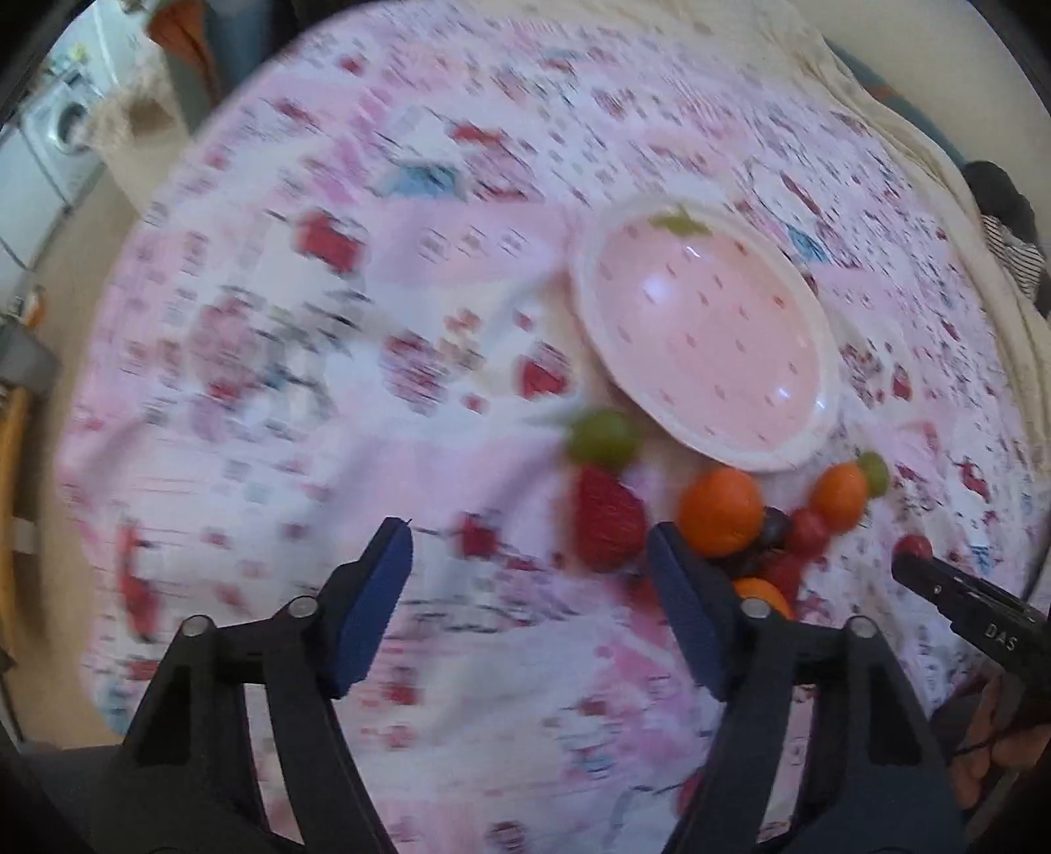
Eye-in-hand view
Is the claim 'the pink strawberry-shaped bowl at pixel (702, 321) is not on the left side of the photo' correct? yes
To reach the pink strawberry-shaped bowl at pixel (702, 321) from the image centre, should the gripper move towards or away from the image's right edge? towards
